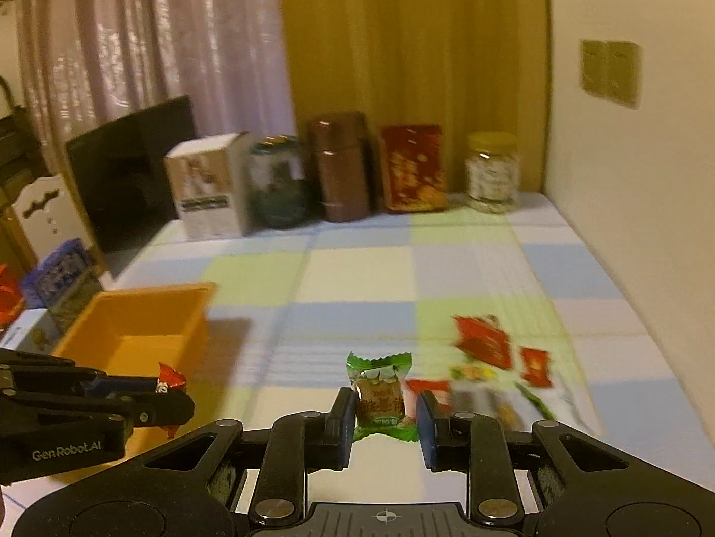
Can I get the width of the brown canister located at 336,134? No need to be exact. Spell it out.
Nine centimetres
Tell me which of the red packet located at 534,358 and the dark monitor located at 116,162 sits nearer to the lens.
The red packet
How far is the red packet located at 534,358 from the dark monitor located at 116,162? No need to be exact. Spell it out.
One hundred four centimetres
